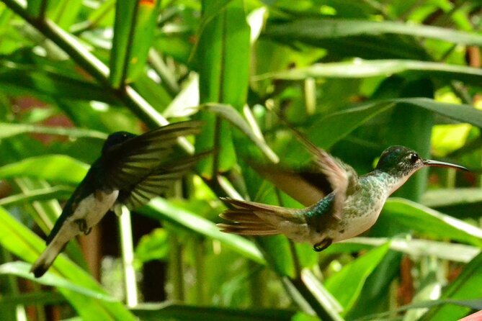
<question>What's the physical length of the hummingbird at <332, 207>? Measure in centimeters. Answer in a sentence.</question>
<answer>From one end to the other, the hummingbird at <332, 207> is roughly 9.8 centimetres.</answer>
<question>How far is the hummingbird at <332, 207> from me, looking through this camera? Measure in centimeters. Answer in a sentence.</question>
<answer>The range from the camera to the hummingbird at <332, 207> is 40.9 centimetres.</answer>
